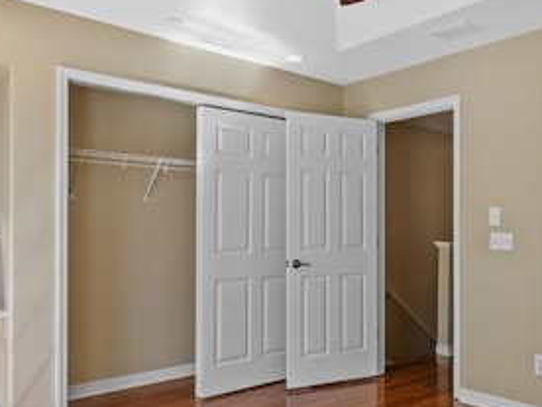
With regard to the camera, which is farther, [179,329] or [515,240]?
[179,329]

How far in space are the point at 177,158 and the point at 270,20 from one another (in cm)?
141

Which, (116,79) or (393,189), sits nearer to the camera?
(116,79)

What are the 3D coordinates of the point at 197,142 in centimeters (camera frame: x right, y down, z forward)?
(-50, -44, 434)

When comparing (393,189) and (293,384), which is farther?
(393,189)

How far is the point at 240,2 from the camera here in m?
3.64

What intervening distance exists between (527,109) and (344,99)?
1.83 meters

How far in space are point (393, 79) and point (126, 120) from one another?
81.3 inches

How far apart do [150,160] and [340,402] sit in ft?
7.38

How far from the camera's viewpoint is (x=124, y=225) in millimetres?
4477

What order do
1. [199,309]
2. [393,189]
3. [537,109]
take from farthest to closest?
[393,189] → [199,309] → [537,109]

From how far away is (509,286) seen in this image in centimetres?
365

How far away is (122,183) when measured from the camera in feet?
14.7

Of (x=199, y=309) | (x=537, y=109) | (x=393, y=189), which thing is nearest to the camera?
(x=537, y=109)

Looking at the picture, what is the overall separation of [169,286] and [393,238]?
2.11 meters

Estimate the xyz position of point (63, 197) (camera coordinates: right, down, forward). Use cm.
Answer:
(-119, -3, 364)

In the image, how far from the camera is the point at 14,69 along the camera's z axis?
139 inches

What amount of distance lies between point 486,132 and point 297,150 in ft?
4.61

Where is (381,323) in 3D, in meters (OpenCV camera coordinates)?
(0.94, 1.00, 4.75)

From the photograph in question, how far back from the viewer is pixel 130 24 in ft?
12.6

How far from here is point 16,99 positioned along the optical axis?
3520 millimetres

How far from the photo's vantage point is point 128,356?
14.7 ft

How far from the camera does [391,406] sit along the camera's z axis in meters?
3.86
